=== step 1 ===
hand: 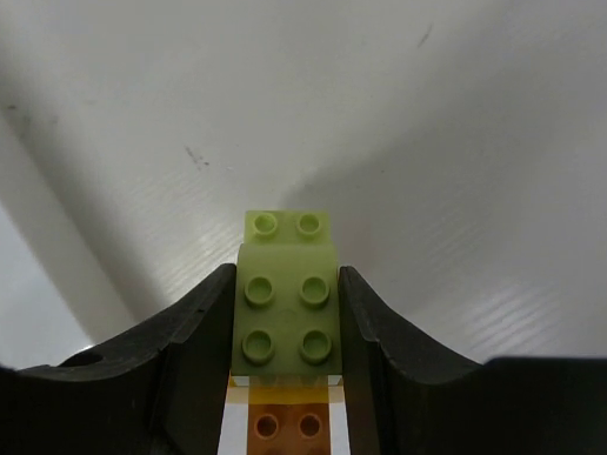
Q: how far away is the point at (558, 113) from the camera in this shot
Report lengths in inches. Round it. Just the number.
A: 8
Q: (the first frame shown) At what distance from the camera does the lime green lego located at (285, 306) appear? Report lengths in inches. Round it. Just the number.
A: 5
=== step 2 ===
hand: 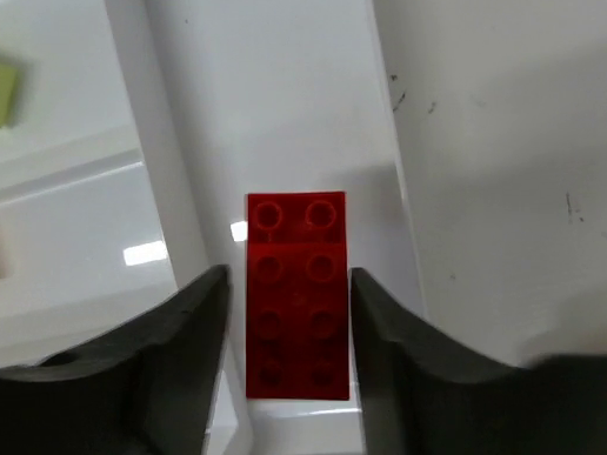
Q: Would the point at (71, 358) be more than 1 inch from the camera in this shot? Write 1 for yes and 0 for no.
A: 1
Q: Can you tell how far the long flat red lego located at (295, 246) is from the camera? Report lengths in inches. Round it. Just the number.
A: 5
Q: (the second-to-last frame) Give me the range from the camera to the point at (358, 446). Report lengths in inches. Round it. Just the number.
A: 4
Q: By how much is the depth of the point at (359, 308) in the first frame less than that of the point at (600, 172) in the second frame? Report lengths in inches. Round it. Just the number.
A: 3
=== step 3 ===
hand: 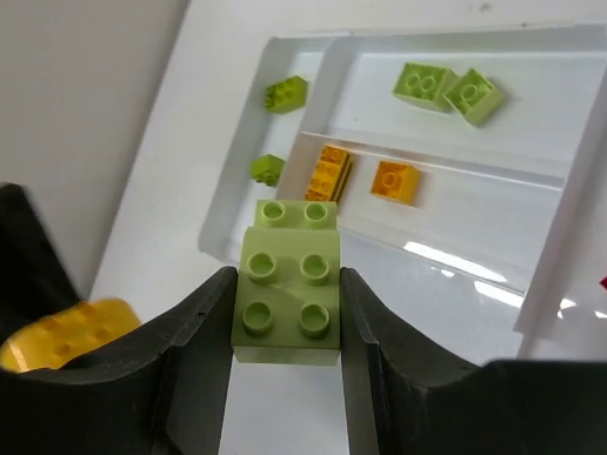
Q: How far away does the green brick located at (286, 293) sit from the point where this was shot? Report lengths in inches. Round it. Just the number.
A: 5
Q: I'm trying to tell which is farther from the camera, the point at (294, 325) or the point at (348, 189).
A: point at (348, 189)
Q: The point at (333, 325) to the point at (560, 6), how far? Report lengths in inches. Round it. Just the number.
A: 14
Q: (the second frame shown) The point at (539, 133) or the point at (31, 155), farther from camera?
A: point at (31, 155)
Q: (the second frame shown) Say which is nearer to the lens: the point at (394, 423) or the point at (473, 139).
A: point at (394, 423)
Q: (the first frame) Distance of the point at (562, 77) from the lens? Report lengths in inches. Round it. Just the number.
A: 8
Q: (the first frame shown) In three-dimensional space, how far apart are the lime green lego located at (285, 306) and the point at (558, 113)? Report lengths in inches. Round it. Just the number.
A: 7
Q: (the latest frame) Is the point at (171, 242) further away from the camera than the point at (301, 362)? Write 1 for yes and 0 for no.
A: 1
